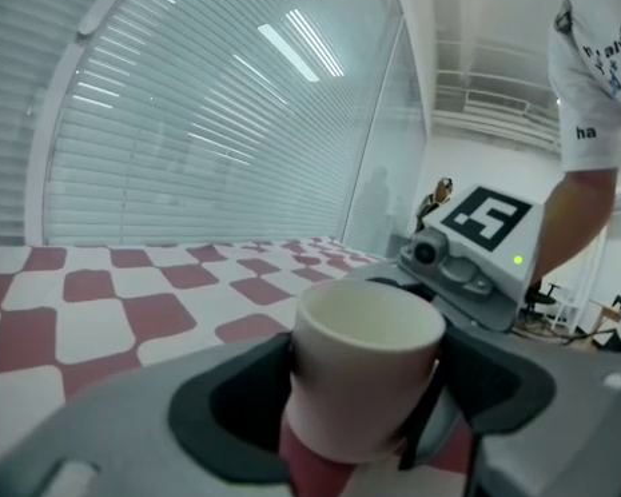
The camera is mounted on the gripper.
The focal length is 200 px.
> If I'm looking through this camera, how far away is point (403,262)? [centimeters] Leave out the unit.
15.1
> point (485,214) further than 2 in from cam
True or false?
True.
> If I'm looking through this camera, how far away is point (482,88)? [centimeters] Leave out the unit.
183.2
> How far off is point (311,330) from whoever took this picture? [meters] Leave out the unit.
0.081
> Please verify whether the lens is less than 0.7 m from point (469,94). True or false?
False.
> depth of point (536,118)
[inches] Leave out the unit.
56.7
